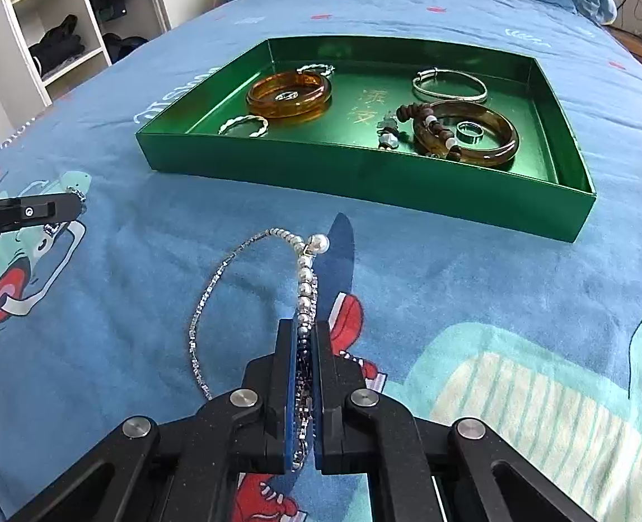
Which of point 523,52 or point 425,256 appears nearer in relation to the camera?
point 425,256

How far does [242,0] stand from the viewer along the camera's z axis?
98.2cm

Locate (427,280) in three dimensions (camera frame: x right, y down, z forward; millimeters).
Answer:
(49, 9, 155)

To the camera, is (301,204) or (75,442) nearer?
(75,442)

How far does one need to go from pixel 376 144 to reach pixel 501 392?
0.562 feet

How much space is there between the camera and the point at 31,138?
431 mm

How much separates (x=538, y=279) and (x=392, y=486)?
0.445 feet

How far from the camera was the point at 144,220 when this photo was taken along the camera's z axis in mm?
213

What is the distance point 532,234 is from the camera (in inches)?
6.33

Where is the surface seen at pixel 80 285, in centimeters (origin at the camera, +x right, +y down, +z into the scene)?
(-16.0, 1.9, 19.0)

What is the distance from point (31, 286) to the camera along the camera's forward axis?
199 millimetres

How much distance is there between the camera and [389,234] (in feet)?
0.57

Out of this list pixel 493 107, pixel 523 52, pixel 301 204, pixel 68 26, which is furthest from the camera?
pixel 68 26

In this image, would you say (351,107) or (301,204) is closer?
(301,204)

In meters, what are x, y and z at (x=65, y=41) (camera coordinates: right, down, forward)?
(-1.014, -0.862, 0.880)

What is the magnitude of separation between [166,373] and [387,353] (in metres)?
0.10

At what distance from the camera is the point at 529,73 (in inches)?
10.19

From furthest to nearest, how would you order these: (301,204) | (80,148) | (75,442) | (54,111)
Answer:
(54,111), (80,148), (301,204), (75,442)

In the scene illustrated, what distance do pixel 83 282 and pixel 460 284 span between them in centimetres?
22.6

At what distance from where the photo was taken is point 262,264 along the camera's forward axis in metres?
0.17

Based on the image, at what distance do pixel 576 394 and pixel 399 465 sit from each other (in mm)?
111

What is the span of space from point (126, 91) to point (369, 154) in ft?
1.52

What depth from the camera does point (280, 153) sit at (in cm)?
18.7
